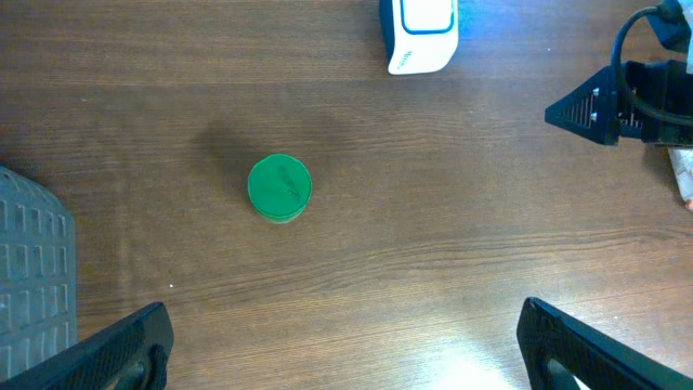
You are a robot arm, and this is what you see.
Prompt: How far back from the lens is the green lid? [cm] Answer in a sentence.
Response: Seen from the camera, the green lid lies at a depth of 36.2 centimetres.

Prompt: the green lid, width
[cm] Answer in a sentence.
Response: In reality, the green lid is 6.3 centimetres wide.

